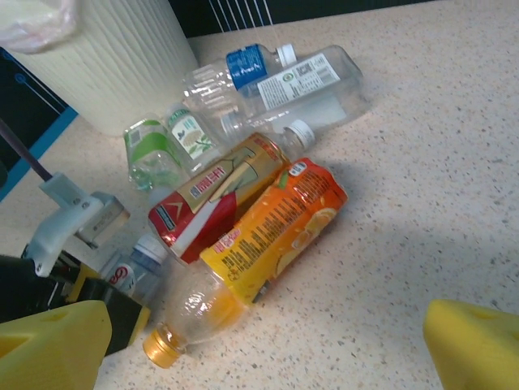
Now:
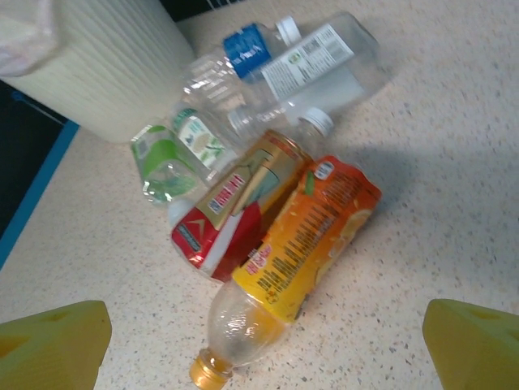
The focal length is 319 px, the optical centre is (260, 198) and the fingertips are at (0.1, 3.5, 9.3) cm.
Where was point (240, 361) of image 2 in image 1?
[194, 336]
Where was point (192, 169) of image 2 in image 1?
[179, 163]
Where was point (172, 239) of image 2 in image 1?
[148, 219]
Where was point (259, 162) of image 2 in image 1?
[242, 158]
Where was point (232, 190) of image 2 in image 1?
[213, 179]
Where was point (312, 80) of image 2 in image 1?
[301, 96]
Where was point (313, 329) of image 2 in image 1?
[270, 319]
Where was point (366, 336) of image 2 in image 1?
[318, 329]
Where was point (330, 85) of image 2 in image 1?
[316, 104]
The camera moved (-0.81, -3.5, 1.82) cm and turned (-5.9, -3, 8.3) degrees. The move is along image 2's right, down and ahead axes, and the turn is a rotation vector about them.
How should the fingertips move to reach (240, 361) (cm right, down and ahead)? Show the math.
In image 1: (194, 336)
Lens distortion: small
Without the rotation = (194, 336) rotated by (5.9, 3, -8.3) degrees = (231, 304)
Parallax in y = 304 - 361 = -57 px
Pixels from centre = 304 - 198 = 106 px
Depth = (focal length * move down - pixels from centre * move ahead) / parallax = (319 * (-3.5) - 106 * 1.82) / (-57) = (-1116.5 - 192.92) / (-57) = -1309.42 / (-57) = 23.0 cm
Right of the camera = (x - centre x) * depth / focal length = (240 - 260) * 23.0 / 319 = -1.4 cm
Down from the camera = (y - centre y) * depth / focal length = (361 - 198) * 23.0 / 319 = 11.8 cm
From the fingertips = (right, down, depth) - fingertips = (-1.4, 11.8, 23.0) - (0.1, 3.5, 9.3) = (-1.5, 8.3, 13.7) cm
Between the fingers? no
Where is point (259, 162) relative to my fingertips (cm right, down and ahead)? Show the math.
In image 1: (242, 158)
Lens distortion: small
Without the rotation = (242, 158) rotated by (5.9, 3, -8.3) degrees = (250, 126)
Parallax in y = 126 - 162 = -36 px
Pixels from centre = 126 - 198 = -72 px
Depth = (focal length * move down - pixels from centre * move ahead) / parallax = (319 * (-3.5) - (-72) * 1.82) / (-36) = (-1116.5 - (-131.04)) / (-36) = -985.46 / (-36) = 27.4 cm
Right of the camera = (x - centre x) * depth / focal length = (259 - 260) * 27.4 / 319 = -0.1 cm
Down from the camera = (y - centre y) * depth / focal length = (162 - 198) * 27.4 / 319 = -3.1 cm
From the fingertips = (right, down, depth) - fingertips = (-0.1, -3.1, 27.4) - (0.1, 3.5, 9.3) = (-0.2, -6.6, 18.1) cm
Between the fingers? no
